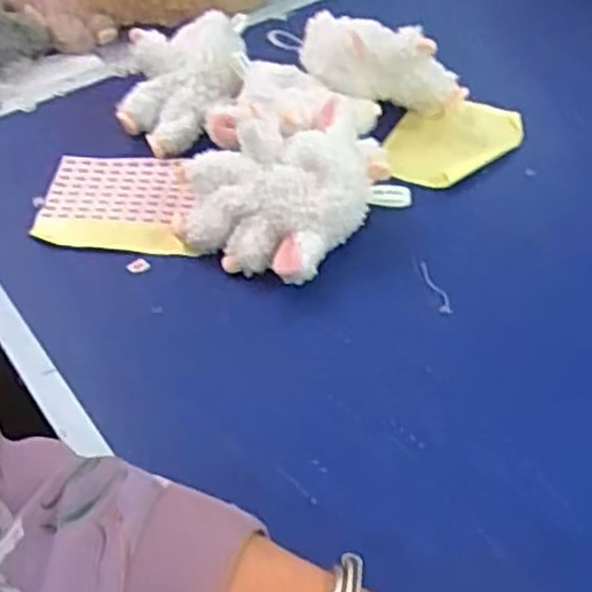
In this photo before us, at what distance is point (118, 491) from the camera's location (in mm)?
341

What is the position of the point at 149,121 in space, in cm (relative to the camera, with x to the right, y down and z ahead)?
(-11.1, -13.2, 60.4)

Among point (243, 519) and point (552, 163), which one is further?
point (552, 163)

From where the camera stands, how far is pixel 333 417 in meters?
0.440

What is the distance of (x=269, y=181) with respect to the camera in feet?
1.693

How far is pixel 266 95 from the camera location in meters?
0.580

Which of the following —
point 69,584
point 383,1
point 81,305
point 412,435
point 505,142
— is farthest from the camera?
point 383,1

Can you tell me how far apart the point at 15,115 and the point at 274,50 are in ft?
0.693

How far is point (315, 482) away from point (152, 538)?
4.28 inches

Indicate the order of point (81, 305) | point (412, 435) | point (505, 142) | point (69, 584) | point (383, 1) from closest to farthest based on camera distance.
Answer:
point (69, 584)
point (412, 435)
point (81, 305)
point (505, 142)
point (383, 1)

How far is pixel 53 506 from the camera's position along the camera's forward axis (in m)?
0.337

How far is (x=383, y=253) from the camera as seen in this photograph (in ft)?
1.699

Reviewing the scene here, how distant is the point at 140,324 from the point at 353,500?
0.178m

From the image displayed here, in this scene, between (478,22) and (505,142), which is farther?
(478,22)

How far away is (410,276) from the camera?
0.512 metres

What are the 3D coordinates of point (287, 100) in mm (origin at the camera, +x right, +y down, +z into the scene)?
(-6, -141, 576)

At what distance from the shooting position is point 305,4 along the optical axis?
770mm

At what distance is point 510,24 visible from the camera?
0.837 meters

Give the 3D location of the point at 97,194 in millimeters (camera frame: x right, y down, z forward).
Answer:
(-143, -74, 574)

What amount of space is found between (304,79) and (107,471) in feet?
1.179

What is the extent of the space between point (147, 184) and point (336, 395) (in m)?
0.231

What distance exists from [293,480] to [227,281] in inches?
5.97
